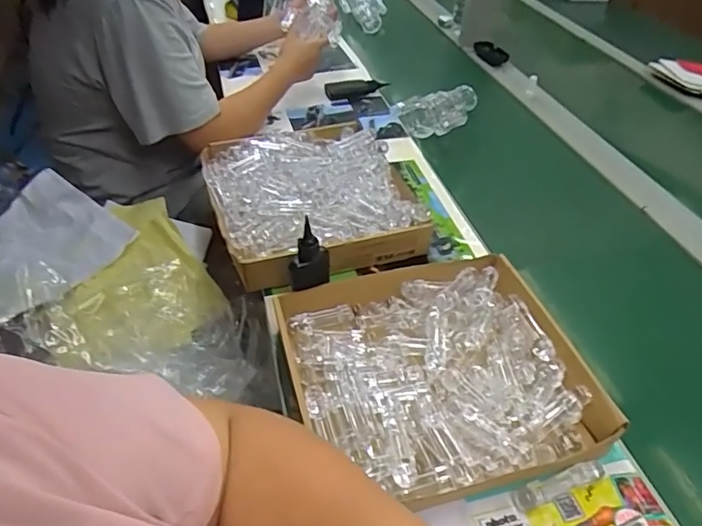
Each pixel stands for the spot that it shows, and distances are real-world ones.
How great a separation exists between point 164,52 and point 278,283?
1.530ft

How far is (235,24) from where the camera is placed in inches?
50.35

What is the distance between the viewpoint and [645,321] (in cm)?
92.9

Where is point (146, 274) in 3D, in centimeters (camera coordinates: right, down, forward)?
(-35.3, 1.9, 91.3)

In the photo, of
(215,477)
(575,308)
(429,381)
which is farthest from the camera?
(575,308)

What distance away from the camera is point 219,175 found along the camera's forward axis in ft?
2.615

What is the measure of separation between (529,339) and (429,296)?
0.128m

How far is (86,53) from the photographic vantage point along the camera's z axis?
845mm

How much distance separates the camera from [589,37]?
1462 mm

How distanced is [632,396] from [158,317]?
83.8 cm

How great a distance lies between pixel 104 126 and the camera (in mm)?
975

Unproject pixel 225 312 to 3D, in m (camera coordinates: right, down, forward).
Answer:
(-0.207, 0.082, 0.872)

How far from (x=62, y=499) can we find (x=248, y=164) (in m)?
0.640

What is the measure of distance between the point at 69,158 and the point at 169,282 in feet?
1.234

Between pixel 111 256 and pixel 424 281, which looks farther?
pixel 111 256

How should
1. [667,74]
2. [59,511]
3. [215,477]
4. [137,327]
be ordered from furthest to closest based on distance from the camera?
[667,74]
[137,327]
[215,477]
[59,511]

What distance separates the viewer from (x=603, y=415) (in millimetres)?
530

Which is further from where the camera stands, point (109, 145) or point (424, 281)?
point (109, 145)

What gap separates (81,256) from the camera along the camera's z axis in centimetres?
91.0

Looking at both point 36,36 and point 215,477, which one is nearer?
point 215,477

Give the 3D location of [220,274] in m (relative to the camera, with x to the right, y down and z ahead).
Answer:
(-0.241, 0.021, 0.980)

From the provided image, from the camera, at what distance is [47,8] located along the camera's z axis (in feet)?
2.720

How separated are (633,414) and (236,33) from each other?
119.1 cm
